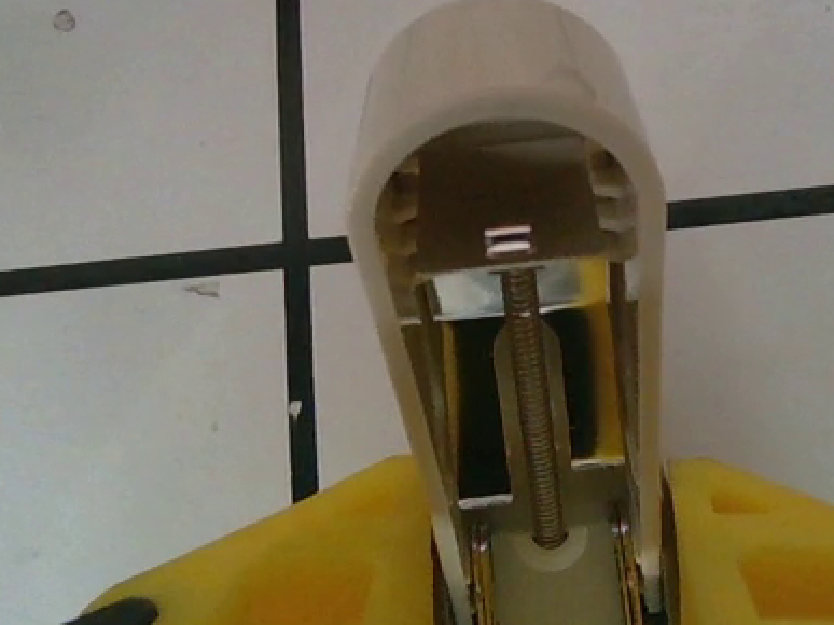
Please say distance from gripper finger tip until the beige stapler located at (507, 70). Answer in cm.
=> 5.7
